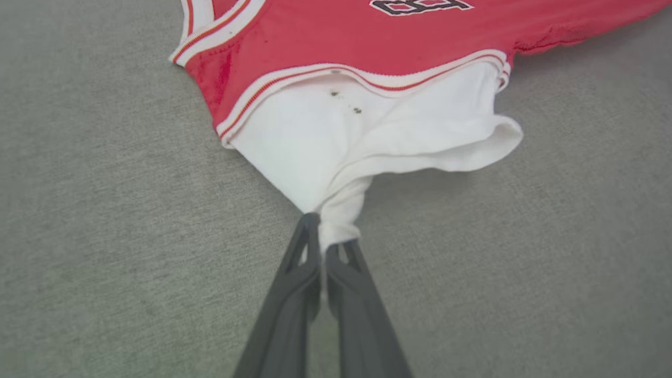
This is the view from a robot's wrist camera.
Given the spot at pixel (586, 198) and the white sleeve at (374, 128), the farther one from the lens is the spot at pixel (586, 198).
Measured from the camera, the spot at pixel (151, 140) is 0.184 meters away.
The range from the camera to the spot at pixel (205, 335) is 0.140 meters.
The photo places the spot at pixel (598, 154) at a depth of 0.187 meters.
The estimated depth of the spot at pixel (526, 205) from the camera is 0.171 meters.
The spot at pixel (447, 62) is at a depth of 0.204 meters.
Measured from the camera, the spot at pixel (81, 61) is 0.222 meters away.
